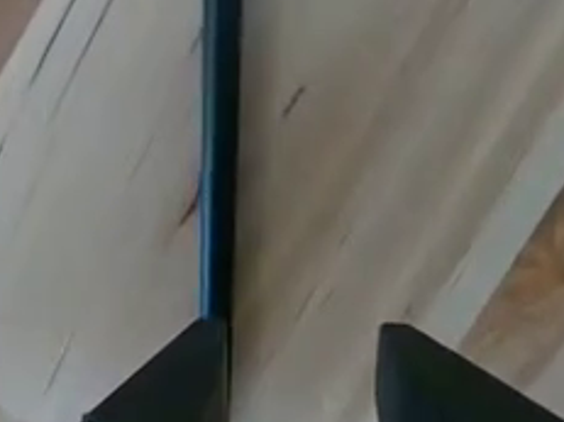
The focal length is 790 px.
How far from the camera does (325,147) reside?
129 mm

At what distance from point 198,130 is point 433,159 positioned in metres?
0.04

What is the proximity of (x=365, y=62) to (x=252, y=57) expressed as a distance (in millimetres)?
18

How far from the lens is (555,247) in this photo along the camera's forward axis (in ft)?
0.44

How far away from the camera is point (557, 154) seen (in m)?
0.13

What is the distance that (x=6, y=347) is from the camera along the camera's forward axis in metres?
0.13

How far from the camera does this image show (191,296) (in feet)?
0.43

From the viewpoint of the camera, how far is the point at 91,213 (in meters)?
0.13

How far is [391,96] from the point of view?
0.13 m

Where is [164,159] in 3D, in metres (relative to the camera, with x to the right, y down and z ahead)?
(-0.019, -0.008, 0.128)

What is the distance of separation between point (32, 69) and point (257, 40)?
0.04 m

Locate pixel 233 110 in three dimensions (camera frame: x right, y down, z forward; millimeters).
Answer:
(-8, -16, 126)

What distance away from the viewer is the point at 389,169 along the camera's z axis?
0.13 metres

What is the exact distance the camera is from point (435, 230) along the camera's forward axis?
0.432 ft

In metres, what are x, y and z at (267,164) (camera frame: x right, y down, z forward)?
(-0.003, -0.008, 0.129)

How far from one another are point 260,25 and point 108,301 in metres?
0.05

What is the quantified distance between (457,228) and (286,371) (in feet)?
0.12
